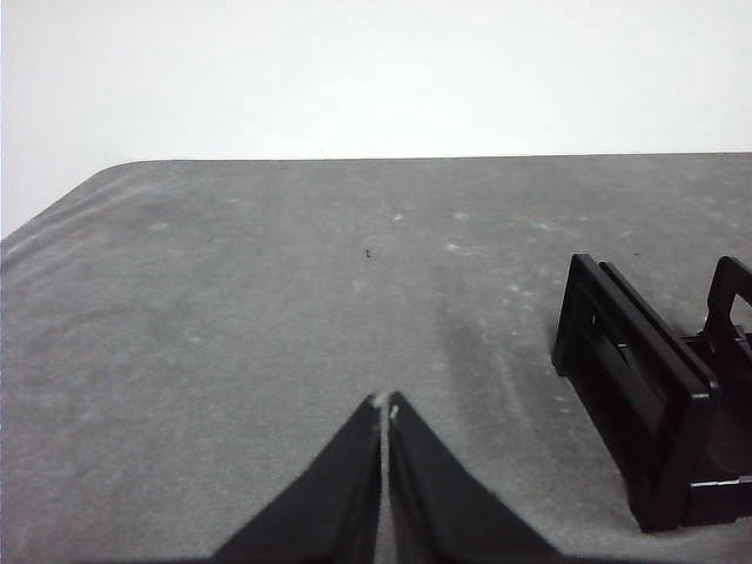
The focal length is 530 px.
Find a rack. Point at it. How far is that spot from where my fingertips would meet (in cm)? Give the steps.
Where the fingertips would meet: pixel (388, 410), depth ≈ 12.3 cm
Rack: pixel (658, 394), depth ≈ 23.0 cm
Forward = object depth − fingertip depth = 23.0 − 12.3 = 10.7 cm
Right of the fingertips ≈ 11.6 cm
Down from the fingertips ≈ 1.8 cm
Straight-line distance = √(forward² + right² + down²) = √(10.7² + 11.6² + 1.8²) = 15.9 cm
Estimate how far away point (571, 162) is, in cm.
69.4
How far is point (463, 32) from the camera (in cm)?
65.0
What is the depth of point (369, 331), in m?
0.37
